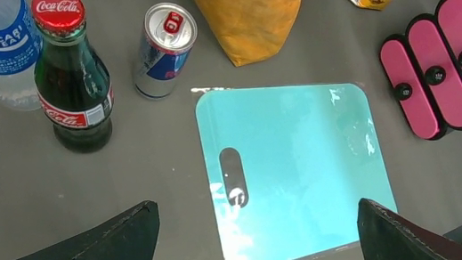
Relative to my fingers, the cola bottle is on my left.
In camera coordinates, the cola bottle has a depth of 24.4 cm.
